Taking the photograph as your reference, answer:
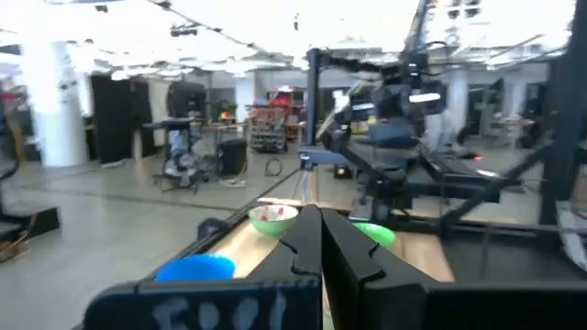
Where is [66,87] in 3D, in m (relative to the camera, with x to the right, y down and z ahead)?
(-3.386, -1.185, 4.328)

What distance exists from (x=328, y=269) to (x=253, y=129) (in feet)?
14.20

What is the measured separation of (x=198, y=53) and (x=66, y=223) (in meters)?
2.46

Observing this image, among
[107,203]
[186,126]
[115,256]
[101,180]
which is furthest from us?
[101,180]

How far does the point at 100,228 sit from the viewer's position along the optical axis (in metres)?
2.69

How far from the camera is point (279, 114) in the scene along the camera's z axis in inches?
168.26

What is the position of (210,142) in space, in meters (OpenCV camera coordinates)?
(-1.123, -0.332, 3.896)

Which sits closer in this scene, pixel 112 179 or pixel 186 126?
pixel 186 126

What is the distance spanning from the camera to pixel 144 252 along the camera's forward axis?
2236mm

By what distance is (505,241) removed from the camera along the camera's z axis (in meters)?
0.52

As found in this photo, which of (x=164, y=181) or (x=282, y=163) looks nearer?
(x=164, y=181)

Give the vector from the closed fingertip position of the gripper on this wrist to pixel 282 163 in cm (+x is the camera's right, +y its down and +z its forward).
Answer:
(-22.0, -8.2, 433.0)

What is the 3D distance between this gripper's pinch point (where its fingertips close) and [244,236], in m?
0.51

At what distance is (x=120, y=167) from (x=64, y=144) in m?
0.84

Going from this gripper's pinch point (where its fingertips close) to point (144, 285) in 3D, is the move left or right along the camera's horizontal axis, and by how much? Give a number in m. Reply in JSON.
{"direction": "left", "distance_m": 0.028}

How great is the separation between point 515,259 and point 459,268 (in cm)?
9.5

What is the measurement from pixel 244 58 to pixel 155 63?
4.378 feet

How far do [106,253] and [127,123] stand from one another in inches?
115.99

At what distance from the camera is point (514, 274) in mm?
430

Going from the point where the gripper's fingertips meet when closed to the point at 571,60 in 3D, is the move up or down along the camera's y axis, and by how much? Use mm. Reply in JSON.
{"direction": "up", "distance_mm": 209}

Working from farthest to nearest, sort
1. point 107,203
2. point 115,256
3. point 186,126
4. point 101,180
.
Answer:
point 101,180 → point 186,126 → point 107,203 → point 115,256

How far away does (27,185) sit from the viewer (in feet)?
13.21

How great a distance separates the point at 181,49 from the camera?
3831 mm

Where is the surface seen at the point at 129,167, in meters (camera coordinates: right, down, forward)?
(-2.645, -0.009, 4.693)

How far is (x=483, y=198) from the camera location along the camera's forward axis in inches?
22.33

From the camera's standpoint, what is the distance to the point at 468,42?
106.35 inches
